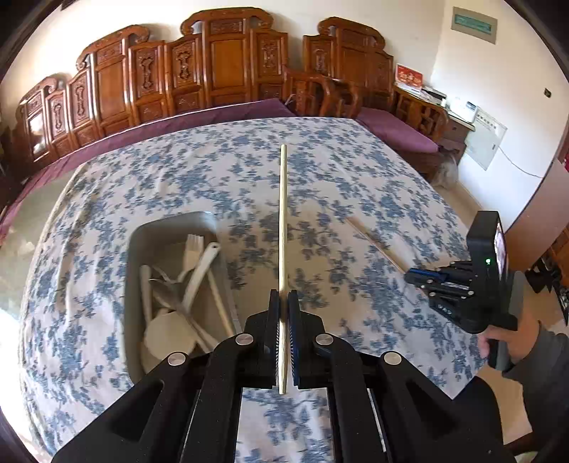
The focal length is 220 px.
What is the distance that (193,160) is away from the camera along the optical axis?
446 millimetres

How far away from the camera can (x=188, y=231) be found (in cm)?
28.2

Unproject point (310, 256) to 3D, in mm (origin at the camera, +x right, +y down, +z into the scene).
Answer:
(36, 20, 303)

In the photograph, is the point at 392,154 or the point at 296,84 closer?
the point at 392,154

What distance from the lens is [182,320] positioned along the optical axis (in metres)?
0.215

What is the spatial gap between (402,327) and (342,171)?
1.102 feet

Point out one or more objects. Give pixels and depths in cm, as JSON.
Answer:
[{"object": "pale chopstick", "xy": [283, 213], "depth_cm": 15.8}, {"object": "grey tray", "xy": [170, 228], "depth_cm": 26.9}, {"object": "bench", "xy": [228, 65], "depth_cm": 89.9}, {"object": "white fork", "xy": [193, 245], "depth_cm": 27.9}]

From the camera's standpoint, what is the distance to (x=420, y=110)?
3.313 ft

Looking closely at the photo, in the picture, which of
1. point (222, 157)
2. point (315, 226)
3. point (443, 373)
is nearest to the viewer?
point (443, 373)

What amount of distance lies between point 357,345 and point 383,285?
0.096 meters

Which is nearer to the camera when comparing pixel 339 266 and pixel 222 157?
pixel 339 266

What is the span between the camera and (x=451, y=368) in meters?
0.199

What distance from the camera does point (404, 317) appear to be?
250mm

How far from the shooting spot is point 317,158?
0.474m

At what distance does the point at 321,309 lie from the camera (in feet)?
0.836

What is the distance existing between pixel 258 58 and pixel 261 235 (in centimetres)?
119.9

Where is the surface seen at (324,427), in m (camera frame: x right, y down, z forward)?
(0.042, 0.194, 0.166)

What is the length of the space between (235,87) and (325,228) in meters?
1.133
